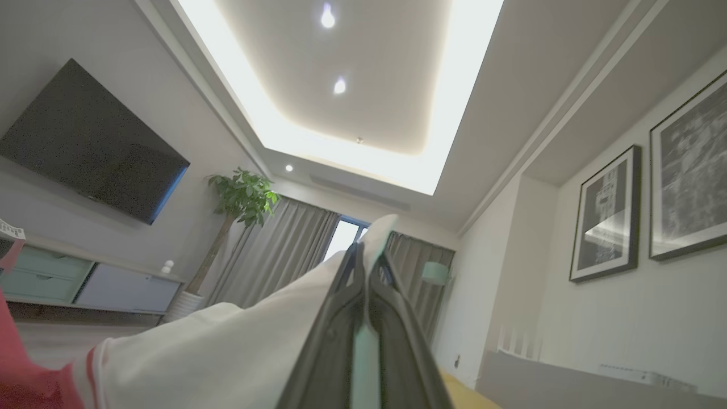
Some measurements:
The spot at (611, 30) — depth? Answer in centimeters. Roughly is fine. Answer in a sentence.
The spot at (611, 30) is at a depth of 123 cm.
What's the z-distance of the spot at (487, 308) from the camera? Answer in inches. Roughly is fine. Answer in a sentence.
The range from the camera to the spot at (487, 308) is 72 in.
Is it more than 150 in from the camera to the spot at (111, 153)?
nope
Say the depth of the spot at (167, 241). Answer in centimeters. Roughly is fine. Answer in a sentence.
In this image, the depth of the spot at (167, 241) is roughly 289 cm.
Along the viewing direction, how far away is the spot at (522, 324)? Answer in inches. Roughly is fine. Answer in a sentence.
The depth of the spot at (522, 324) is 67 in.
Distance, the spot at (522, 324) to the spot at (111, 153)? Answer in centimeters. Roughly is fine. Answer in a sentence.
The distance separating the spot at (522, 324) and the spot at (111, 153) is roughly 313 cm.
